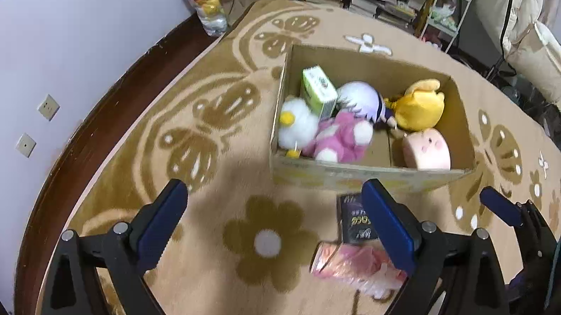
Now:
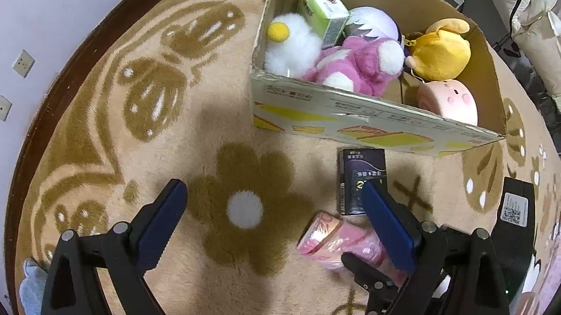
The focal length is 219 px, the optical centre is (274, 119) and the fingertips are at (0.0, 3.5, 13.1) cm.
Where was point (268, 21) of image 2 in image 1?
[279, 112]
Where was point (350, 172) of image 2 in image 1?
[346, 212]
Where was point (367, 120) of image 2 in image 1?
[350, 176]
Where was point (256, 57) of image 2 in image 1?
[273, 144]
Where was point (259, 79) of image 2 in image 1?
[275, 158]
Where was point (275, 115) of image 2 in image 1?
[288, 175]
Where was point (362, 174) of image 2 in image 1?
[355, 213]
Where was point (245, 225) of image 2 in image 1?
[267, 255]
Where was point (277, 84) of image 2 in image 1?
[286, 161]
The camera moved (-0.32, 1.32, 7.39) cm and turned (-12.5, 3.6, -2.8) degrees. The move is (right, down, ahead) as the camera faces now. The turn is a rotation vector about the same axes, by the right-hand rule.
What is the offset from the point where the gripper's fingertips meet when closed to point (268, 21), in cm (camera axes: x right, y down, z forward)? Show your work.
In image 1: (279, 112)
Lens distortion: too large to triangulate
Depth ≈ 13.7 cm
Right of the camera ≈ -0.4 cm
Down from the camera ≈ -6.6 cm
From the fingertips = (right, down, depth) - fingertips = (-0.4, -6.6, 13.7) - (0.0, 3.5, 13.1) = (-0.4, -10.1, 0.6) cm
If I closed now, would that point be between the fingertips? no
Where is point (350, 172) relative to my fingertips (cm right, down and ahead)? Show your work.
In image 1: (346, 212)
Lens distortion: too large to triangulate
Depth ≈ 18.7 cm
Right of the camera ≈ 6.9 cm
Down from the camera ≈ 4.8 cm
From the fingertips = (right, down, depth) - fingertips = (6.9, 4.8, 18.7) - (0.0, 3.5, 13.1) = (6.9, 1.3, 5.6) cm
If I closed now, would that point be between the fingertips? no
